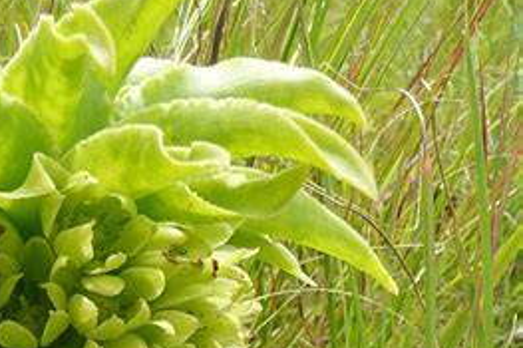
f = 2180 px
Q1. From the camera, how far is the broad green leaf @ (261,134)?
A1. 435 millimetres.

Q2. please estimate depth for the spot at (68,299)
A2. 439 millimetres.

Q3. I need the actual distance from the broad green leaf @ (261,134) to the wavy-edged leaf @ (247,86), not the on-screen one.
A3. 23 millimetres.

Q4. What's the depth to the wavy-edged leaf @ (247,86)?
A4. 454 millimetres.

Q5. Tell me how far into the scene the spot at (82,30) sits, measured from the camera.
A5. 422 millimetres.

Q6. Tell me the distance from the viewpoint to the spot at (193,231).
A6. 446 millimetres.

